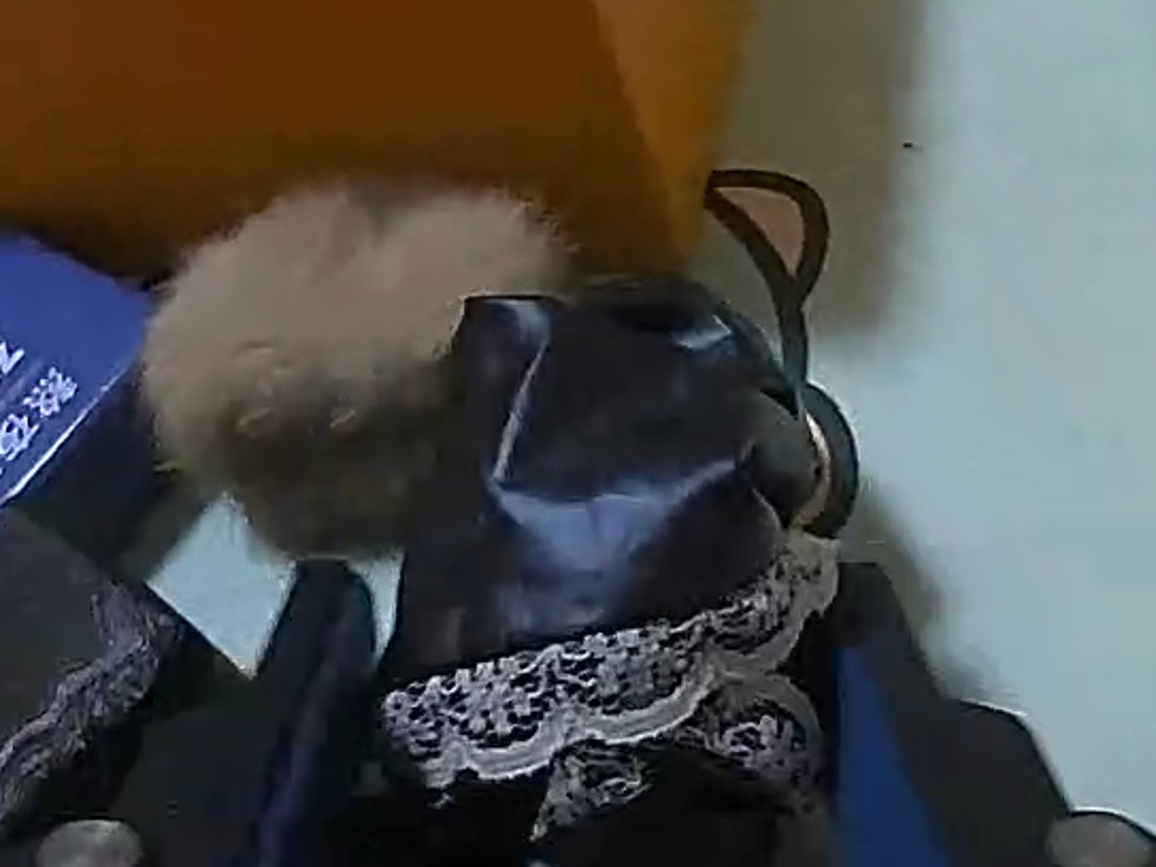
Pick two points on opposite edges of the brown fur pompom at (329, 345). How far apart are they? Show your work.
Real size ≈ 4.8 cm
Edges: (224, 497), (443, 183)
Size in the image = √((443 - 224)² + (497 - 183)²) = 383 px
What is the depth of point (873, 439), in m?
0.156
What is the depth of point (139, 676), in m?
0.128
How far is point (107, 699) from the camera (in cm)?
12.6
